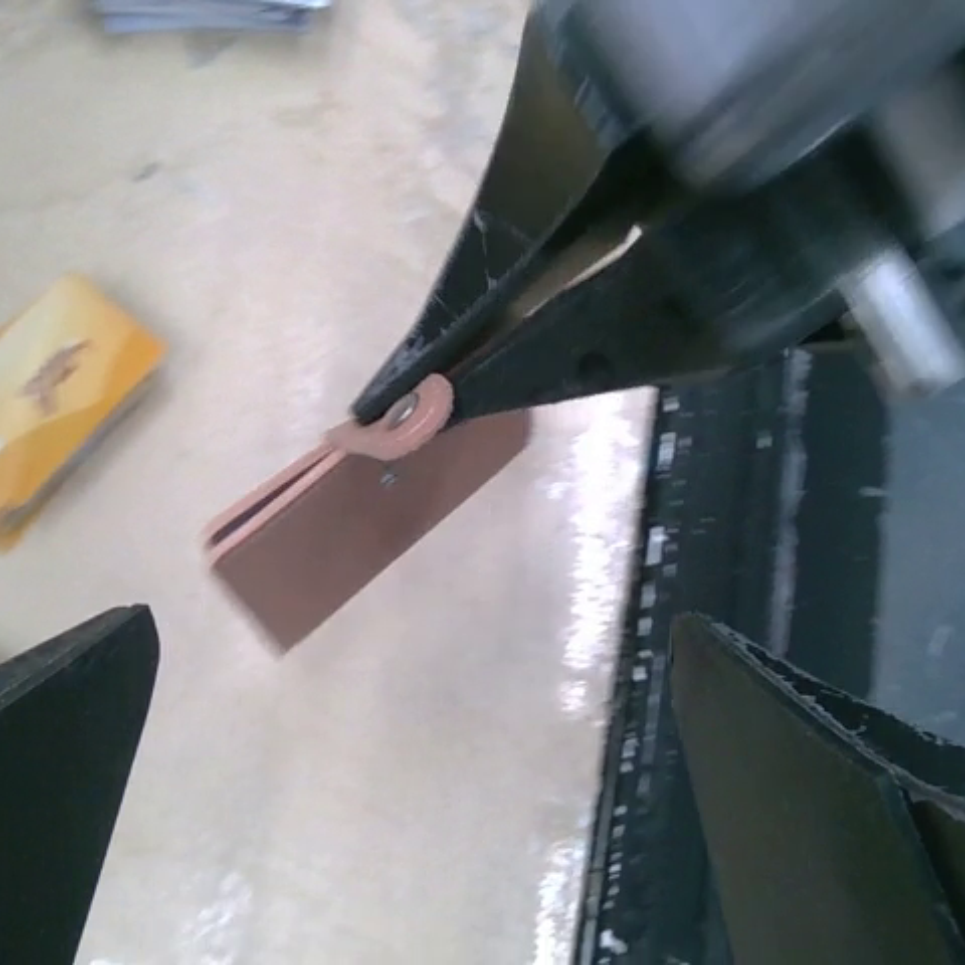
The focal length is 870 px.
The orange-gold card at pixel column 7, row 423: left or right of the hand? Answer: Pretty sure it's left.
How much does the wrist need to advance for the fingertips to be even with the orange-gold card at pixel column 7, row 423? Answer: Roughly 16.3 centimetres ahead of the tips.
